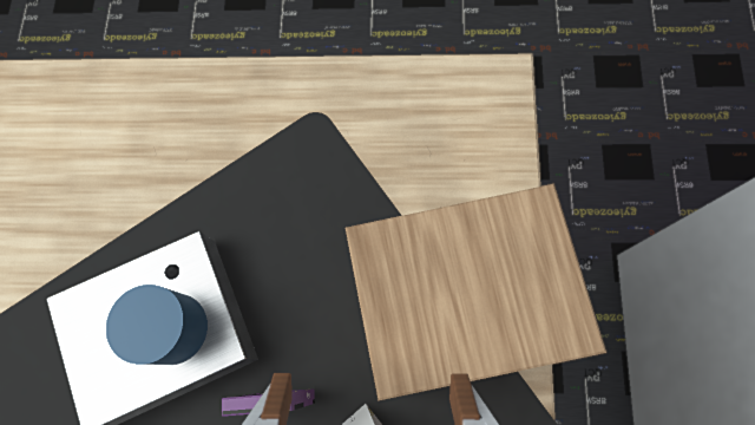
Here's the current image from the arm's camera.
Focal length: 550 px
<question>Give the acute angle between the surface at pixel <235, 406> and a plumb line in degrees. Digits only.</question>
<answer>90</answer>
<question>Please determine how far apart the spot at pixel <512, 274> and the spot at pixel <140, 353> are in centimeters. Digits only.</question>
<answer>21.0</answer>
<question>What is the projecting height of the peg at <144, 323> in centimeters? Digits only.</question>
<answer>3.9</answer>
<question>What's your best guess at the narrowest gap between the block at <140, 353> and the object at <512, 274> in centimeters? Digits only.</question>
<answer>8.3</answer>
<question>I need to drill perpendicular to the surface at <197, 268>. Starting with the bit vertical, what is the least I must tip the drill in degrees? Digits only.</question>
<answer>0</answer>
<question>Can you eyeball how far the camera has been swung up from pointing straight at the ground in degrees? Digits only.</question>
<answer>16</answer>
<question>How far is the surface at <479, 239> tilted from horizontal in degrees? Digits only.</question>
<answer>0</answer>
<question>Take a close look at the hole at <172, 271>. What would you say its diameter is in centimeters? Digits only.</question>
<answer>1.1</answer>
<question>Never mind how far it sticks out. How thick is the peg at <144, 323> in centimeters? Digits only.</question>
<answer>4.4</answer>
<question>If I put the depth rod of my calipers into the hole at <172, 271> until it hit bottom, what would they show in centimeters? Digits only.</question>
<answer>1.4</answer>
